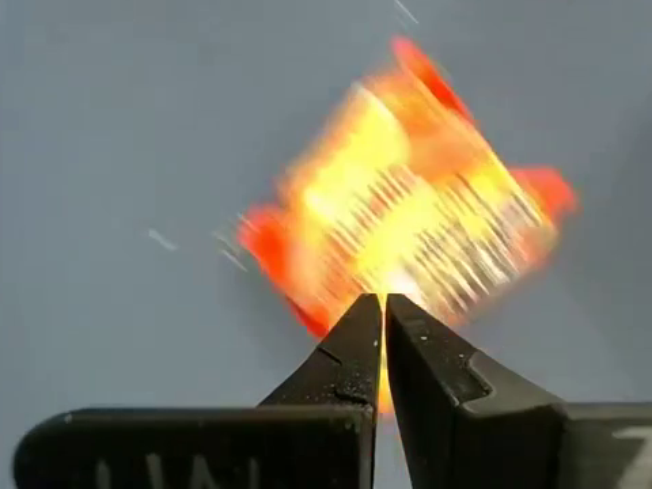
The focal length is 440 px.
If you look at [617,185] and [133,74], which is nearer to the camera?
[617,185]

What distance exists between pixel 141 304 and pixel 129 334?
0.059 feet

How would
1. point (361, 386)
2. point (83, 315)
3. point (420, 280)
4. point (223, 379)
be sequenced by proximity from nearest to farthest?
1. point (361, 386)
2. point (420, 280)
3. point (223, 379)
4. point (83, 315)

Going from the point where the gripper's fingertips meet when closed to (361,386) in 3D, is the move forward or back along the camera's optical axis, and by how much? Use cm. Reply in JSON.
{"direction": "back", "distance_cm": 4.5}

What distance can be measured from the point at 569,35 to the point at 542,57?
1.9cm

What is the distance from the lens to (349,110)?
0.829 feet

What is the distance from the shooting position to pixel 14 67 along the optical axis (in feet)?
1.068

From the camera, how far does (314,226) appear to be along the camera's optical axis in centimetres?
19.4

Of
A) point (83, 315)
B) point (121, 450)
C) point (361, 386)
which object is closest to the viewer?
point (121, 450)

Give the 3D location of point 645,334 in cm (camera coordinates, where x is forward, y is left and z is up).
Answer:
(19.5, -14.7, -4.2)

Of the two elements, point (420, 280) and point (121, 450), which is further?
point (420, 280)

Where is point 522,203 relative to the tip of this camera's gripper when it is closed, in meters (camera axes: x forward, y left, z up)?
(0.069, -0.064, 0.035)

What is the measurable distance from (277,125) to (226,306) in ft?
0.354

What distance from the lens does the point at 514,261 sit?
0.180 meters

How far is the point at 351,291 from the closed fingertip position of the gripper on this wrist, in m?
0.078

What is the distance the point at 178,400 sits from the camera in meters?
0.245

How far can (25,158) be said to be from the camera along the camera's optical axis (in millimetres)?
305

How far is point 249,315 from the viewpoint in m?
0.244

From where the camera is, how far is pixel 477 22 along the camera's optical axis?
0.244m

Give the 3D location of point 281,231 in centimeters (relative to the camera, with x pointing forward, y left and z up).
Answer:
(20.0, 1.9, 0.6)

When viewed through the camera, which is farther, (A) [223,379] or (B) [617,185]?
(A) [223,379]

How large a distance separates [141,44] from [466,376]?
0.315 meters

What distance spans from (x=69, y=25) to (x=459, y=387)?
0.370 meters

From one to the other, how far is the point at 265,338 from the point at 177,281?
0.207 feet

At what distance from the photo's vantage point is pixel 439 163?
18.4 centimetres

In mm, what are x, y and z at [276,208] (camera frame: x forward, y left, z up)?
(252, 27, 20)

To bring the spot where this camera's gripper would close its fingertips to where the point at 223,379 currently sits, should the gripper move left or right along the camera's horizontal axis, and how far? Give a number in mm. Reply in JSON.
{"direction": "left", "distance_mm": 71}
